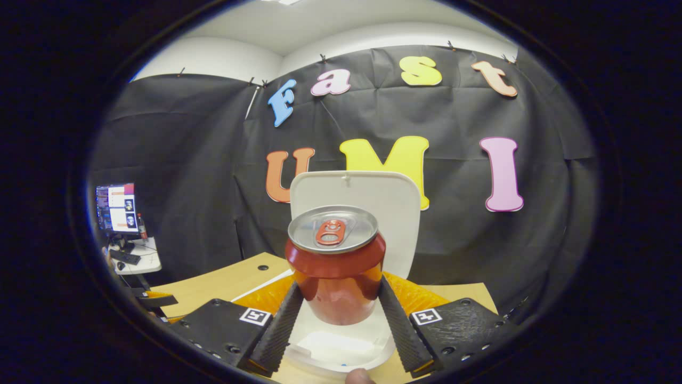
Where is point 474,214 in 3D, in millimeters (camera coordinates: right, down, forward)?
(447, 63, 443)

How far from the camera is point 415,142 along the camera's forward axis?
541mm

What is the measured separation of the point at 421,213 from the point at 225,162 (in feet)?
3.714

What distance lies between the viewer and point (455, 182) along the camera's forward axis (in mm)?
481

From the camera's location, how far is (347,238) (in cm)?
8.9

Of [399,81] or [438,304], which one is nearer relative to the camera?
[438,304]

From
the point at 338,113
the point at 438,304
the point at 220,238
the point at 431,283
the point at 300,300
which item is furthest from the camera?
the point at 220,238

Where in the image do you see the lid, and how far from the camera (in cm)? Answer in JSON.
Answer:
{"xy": [373, 200], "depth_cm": 21.4}

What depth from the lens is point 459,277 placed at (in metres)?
0.473

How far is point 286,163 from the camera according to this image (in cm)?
79.4

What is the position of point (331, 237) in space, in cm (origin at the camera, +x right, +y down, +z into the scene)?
(-0.6, 2.4, 9.0)

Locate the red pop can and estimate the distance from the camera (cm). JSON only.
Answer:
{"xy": [335, 266], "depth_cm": 8.1}

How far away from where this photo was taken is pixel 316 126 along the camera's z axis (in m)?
0.723

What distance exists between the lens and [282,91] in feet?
2.708

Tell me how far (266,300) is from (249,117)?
1.274 meters

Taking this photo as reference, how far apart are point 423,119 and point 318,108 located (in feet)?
1.612

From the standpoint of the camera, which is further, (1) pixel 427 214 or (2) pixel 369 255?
(1) pixel 427 214

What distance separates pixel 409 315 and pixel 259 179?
966mm

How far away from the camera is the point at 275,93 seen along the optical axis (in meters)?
0.850
